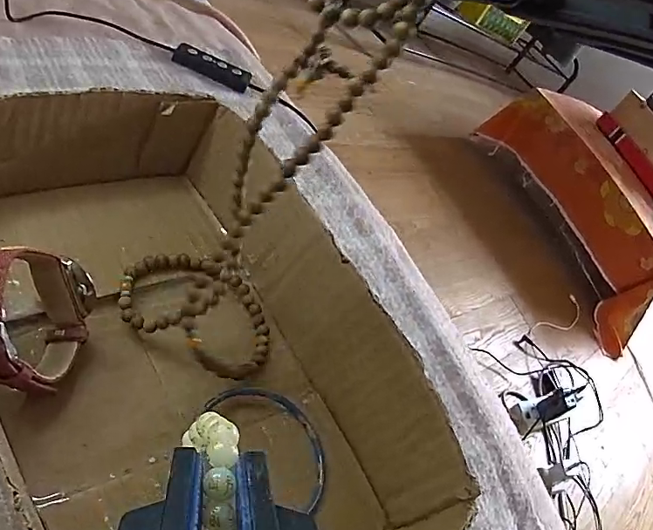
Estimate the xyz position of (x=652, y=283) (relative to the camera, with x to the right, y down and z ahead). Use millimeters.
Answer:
(930, 22, 1319)

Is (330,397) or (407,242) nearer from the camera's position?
(330,397)

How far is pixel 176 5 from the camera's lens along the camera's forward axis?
0.510m

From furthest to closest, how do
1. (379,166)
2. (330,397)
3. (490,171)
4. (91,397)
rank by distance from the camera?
(490,171) → (379,166) → (330,397) → (91,397)

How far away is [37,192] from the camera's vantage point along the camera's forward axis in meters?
0.259

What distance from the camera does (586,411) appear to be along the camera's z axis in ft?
3.646

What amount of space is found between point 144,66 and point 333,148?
0.780 metres

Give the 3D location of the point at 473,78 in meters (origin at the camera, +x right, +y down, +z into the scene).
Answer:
(0.681, -0.831, 2.254)

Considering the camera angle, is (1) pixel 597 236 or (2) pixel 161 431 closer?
(2) pixel 161 431

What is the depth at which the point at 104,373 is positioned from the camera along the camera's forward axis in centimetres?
22.0

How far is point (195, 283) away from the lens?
276mm

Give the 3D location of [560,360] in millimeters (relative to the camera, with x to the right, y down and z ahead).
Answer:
(549, 201, 1152)

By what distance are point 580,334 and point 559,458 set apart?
491mm

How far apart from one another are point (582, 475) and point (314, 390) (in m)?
0.931

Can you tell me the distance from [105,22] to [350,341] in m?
0.347

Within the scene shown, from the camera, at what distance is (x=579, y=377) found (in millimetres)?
1172

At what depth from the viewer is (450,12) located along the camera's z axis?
5.961 ft

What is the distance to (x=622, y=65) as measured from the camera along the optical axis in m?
2.437

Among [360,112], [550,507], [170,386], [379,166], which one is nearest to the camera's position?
[170,386]

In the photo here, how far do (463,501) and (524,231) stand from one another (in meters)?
1.360

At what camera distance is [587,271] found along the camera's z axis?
1501mm

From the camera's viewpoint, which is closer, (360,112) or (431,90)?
(360,112)

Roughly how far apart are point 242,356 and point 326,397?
49 mm
